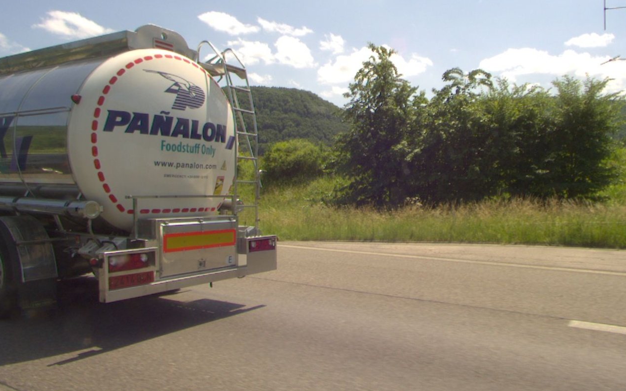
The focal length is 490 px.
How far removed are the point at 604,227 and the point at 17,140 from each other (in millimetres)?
14582

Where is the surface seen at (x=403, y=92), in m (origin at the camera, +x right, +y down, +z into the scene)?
(4.23, -4.60, 22.21)

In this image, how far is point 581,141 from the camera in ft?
64.2

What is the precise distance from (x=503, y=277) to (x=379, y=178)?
15307 mm

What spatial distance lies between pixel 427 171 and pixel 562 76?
22.4 ft

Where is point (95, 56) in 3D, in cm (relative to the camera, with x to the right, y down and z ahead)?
(-259, -162, 614)

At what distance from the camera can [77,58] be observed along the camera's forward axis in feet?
20.9

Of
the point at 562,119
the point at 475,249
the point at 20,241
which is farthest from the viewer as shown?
the point at 562,119

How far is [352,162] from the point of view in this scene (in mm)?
23746

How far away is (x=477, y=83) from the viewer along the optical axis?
21.6 m

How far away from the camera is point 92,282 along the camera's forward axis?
830cm

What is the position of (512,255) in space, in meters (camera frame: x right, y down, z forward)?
(5.04, 1.48, 11.84)

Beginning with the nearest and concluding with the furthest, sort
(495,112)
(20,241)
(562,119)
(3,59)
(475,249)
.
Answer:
(20,241) < (3,59) < (475,249) < (562,119) < (495,112)

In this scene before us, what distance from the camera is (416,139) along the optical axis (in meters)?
24.9

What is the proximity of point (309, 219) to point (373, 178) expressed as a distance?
7.54 m

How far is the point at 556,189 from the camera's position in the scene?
21312 millimetres

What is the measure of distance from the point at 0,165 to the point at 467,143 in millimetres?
17409

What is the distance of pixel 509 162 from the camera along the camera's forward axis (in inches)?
800

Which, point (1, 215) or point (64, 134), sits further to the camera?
point (1, 215)

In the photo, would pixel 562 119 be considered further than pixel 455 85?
No

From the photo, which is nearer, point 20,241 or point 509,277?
point 20,241

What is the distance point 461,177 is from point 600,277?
1192 centimetres

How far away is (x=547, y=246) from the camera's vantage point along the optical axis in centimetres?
1413
